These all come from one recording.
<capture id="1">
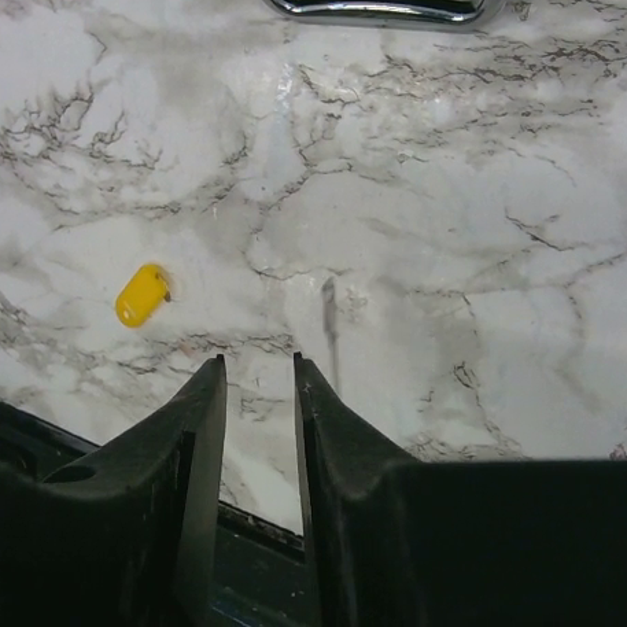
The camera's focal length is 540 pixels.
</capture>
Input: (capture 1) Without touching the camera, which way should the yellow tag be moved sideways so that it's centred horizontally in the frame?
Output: right
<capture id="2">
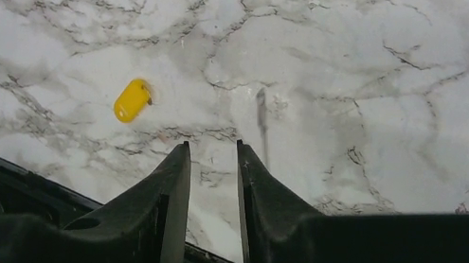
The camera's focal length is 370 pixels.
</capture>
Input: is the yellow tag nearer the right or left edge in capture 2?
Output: left
